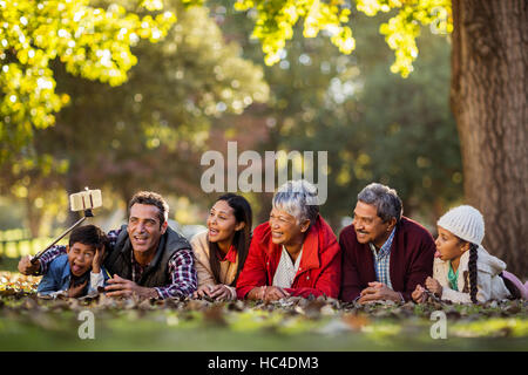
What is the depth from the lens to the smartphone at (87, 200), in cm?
710.5
